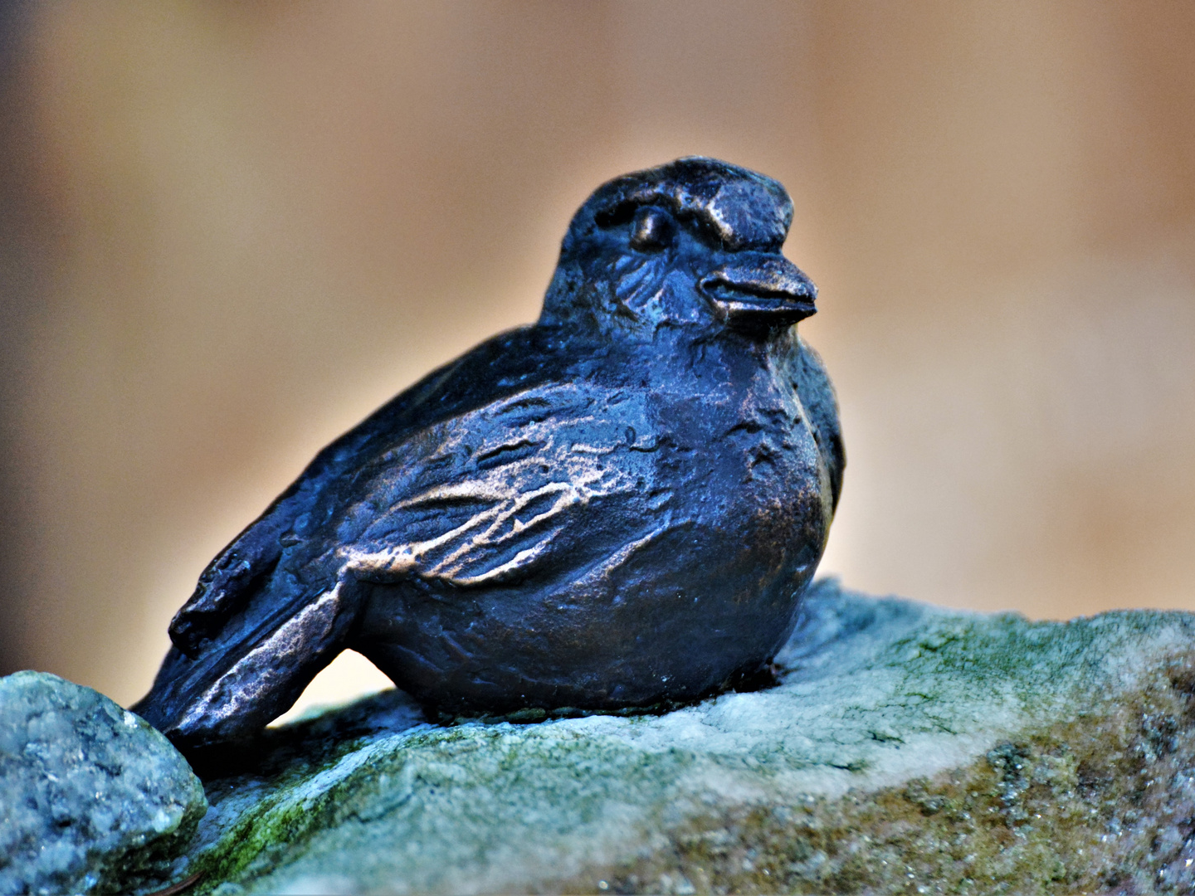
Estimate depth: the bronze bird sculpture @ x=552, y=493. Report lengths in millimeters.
Approximately 247 millimeters.
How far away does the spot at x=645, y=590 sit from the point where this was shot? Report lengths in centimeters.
Its depth is about 25.0 centimeters.
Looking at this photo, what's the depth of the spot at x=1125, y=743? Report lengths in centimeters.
I'd estimate 24.9 centimeters.
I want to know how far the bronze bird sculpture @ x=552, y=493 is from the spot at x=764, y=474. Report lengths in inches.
Around 1.2 inches.
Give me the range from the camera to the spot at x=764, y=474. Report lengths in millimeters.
255 millimeters from the camera.
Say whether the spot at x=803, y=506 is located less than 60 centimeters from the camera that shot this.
yes
